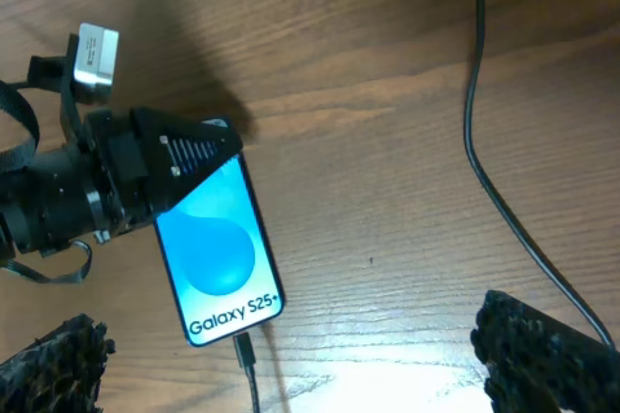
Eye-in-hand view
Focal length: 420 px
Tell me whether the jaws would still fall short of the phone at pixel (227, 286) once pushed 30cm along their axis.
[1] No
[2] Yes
1
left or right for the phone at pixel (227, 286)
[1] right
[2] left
2
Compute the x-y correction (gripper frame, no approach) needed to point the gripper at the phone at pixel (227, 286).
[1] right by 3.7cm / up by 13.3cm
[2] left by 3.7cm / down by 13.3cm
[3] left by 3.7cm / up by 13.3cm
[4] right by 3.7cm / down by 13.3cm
2
